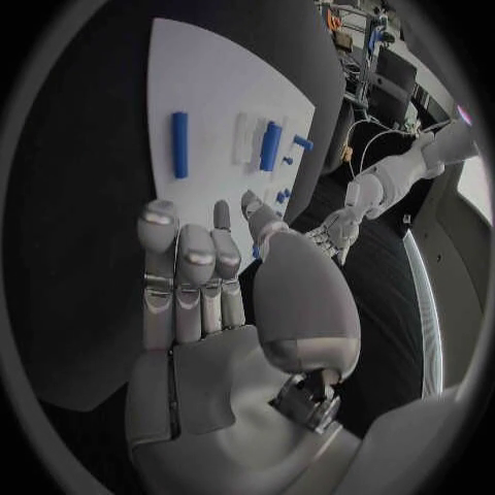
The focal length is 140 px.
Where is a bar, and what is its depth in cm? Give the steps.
Position in the image: (179, 145)
Opposite edges: (179, 112), (180, 178)
Apparent size = √((180 - 179)² + (178 - 112)²) = 66 px
Physical size ≈ 5.0 cm
Depth = focal length × physical size / apparent size = 140 × 5.0 / 66 = 10.6 cm
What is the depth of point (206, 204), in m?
0.181
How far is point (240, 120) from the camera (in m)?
0.152
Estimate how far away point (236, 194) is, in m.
0.215
